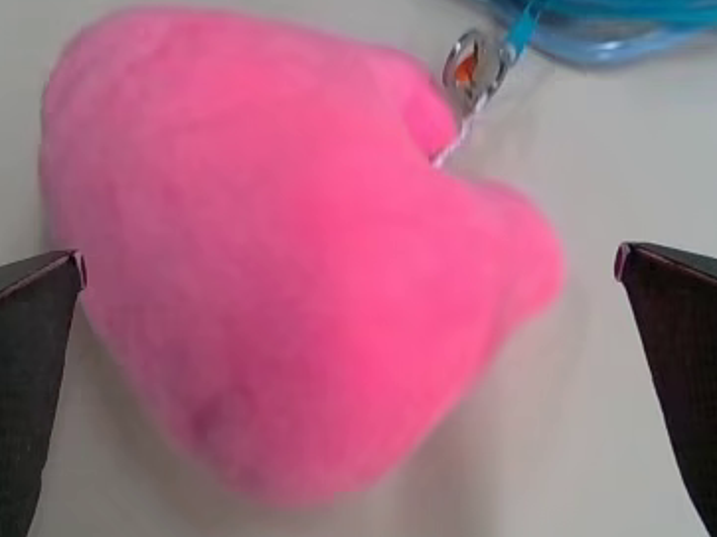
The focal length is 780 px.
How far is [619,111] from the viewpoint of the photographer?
195 millimetres

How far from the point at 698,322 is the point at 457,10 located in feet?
0.441

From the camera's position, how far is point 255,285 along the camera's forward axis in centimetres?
10.9

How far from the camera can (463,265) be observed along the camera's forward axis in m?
0.122

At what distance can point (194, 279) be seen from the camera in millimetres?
111

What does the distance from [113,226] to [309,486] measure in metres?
0.048

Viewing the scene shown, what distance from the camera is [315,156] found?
11.5 centimetres

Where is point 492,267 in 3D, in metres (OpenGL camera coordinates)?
(0.022, 0.000, -0.128)

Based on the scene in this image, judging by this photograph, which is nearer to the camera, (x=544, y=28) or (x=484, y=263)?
(x=484, y=263)

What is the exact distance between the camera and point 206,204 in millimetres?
112

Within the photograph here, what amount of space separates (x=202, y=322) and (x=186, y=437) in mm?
18

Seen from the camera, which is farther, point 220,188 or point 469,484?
point 469,484

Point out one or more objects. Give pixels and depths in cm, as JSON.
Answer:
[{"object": "pink plush", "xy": [293, 255], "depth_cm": 10.9}]

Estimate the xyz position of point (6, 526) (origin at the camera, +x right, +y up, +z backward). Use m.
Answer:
(-0.035, -0.026, -0.078)

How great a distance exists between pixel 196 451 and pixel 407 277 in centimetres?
4.0

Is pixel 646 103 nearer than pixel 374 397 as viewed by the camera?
No

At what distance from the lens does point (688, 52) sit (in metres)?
0.204

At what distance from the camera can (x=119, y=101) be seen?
0.396 ft
